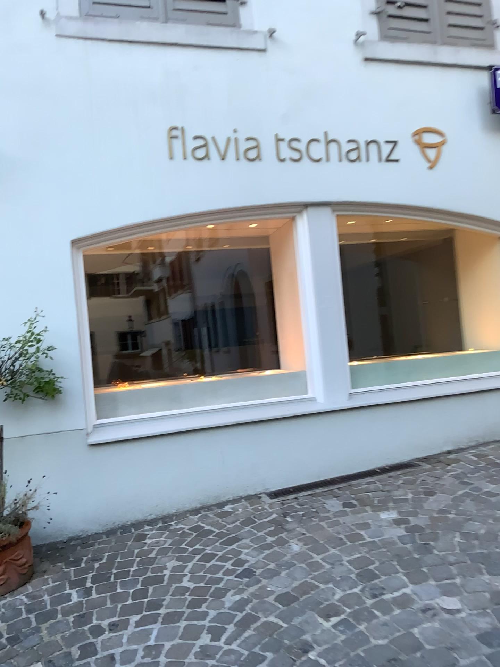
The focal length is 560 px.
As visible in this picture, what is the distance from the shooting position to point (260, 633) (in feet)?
6.96

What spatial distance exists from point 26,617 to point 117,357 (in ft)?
5.08

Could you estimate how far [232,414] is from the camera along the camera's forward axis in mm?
3529

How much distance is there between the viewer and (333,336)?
379cm

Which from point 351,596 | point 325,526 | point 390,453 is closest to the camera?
point 351,596

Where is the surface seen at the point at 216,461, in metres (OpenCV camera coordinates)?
(-0.20, 0.84, 3.46)

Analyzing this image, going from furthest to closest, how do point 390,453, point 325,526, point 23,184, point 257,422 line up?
point 390,453, point 257,422, point 23,184, point 325,526

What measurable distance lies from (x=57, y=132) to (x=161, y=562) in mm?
2473

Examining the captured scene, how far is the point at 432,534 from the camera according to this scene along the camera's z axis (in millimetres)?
2695

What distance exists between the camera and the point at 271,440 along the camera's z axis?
141 inches

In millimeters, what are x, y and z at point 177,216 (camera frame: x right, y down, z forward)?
(-444, -680, 3432)

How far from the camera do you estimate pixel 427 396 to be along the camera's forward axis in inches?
154

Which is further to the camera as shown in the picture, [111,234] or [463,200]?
[463,200]

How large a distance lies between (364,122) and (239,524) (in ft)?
9.17

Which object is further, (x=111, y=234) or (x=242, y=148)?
(x=242, y=148)

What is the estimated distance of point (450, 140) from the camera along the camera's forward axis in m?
4.13

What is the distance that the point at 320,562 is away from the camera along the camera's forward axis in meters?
2.56

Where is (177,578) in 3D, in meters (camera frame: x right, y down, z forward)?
(-0.34, 1.18, 2.60)

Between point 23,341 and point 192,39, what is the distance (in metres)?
2.18

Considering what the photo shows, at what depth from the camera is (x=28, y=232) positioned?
3205 millimetres

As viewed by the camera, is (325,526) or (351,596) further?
(325,526)

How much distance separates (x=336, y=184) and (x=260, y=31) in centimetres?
113

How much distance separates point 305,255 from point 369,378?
1.01m
